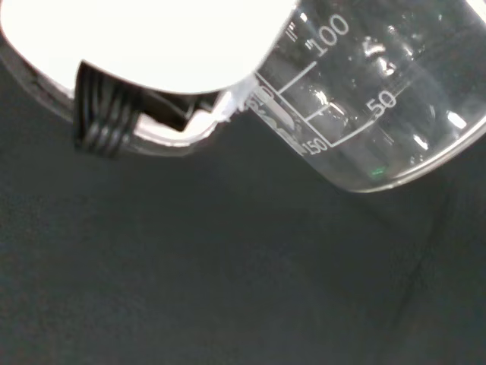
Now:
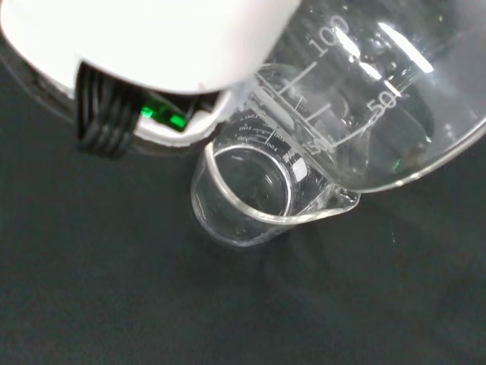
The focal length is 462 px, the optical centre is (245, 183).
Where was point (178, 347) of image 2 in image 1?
[65, 193]
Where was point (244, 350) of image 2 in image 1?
[141, 195]
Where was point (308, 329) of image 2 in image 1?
[210, 175]
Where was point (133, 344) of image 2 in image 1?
[10, 190]
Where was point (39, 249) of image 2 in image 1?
out of view
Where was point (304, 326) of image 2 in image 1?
[205, 172]
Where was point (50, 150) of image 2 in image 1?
out of view
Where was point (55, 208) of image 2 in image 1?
out of view
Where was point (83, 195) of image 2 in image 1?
out of view
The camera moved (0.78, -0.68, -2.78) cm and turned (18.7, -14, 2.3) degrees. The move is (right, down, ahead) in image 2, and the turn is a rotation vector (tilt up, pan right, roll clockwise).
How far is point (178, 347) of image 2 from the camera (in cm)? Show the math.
Match in image 1: (65, 193)
Lens distortion: small
Corrected for the turn = (65, 193) rotated by (-18.7, 14, -2.3) degrees = (183, 351)
Parallax in x = 183 − 178 = 5 px, too small to triangulate
Depth by eye ≈ 26.3 cm
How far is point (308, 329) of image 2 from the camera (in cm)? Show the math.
Match in image 1: (210, 175)
Lens distortion: small
Corrected for the turn = (210, 175) rotated by (-18.7, 14, -2.3) degrees = (329, 331)
Parallax in x = 329 − 308 = 21 px
Pixels from centre = 329 − 245 = 84 px
Depth = (focal length × move right − pixels from centre × move ahead) ÷ parallax = (462 × 0.78 − 84 × (-2.78)) ÷ 21 = (360.36 − (-233.52)) ÷ 21 = 593.88 ÷ 21 = 28.3 cm
